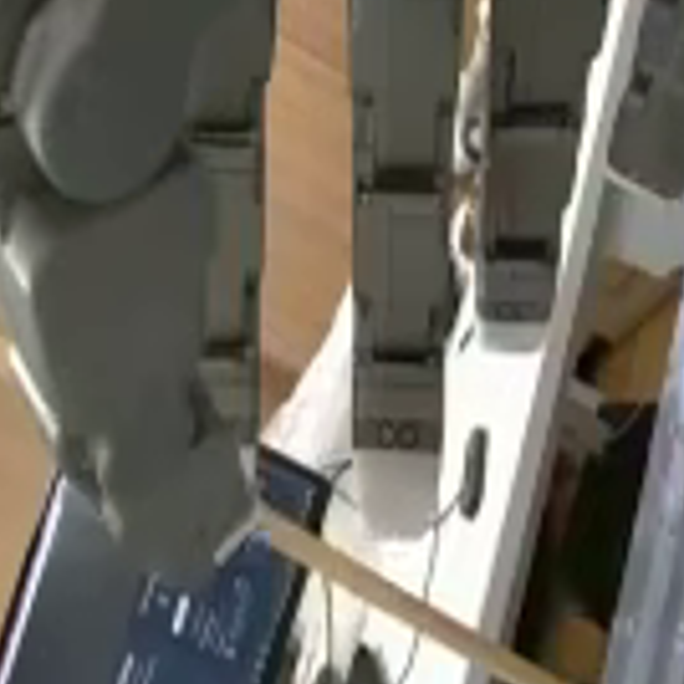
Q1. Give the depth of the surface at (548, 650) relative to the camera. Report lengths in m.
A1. 1.743 m

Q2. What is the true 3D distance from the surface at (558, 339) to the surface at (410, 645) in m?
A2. 0.255 m

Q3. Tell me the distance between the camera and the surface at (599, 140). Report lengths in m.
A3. 0.596 m

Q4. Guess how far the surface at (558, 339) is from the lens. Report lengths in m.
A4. 0.561 m

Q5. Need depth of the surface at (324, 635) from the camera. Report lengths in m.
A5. 1.016 m

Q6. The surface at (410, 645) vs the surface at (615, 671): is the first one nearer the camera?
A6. nope

